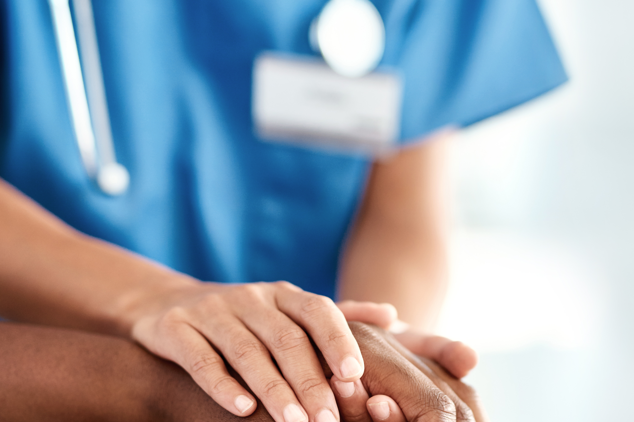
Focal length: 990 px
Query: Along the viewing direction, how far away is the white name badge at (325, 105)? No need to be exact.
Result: 52 centimetres
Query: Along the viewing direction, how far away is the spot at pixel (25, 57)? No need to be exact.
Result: 47 centimetres
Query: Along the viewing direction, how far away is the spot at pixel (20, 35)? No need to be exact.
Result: 47 centimetres
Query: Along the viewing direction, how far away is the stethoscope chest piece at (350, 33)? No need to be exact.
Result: 52 centimetres
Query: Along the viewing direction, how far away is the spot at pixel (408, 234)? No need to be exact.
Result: 55 centimetres
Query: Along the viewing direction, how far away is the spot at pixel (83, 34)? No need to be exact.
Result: 48 centimetres
